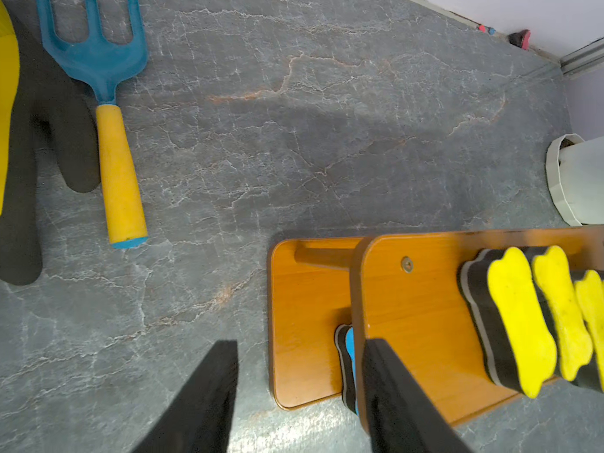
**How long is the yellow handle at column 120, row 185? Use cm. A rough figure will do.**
About 10 centimetres.

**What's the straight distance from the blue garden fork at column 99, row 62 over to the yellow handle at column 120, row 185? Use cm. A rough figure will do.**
About 10 centimetres.

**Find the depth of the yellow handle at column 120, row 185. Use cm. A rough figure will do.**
About 21 centimetres.

